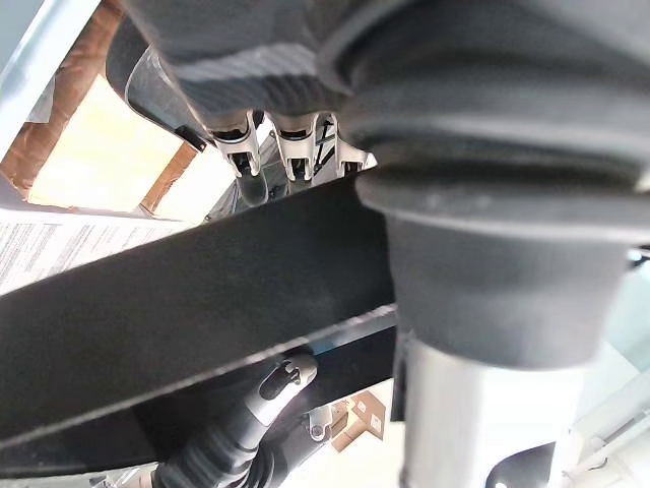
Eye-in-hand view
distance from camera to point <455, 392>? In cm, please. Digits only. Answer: 6.3
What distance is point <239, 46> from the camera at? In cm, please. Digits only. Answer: 6.7
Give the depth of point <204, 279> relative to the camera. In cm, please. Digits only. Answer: 8.4
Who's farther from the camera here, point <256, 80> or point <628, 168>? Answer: point <256, 80>
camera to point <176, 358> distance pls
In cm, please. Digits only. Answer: 8.3
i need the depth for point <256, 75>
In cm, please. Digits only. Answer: 7.7
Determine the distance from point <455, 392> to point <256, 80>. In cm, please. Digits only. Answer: 8.8
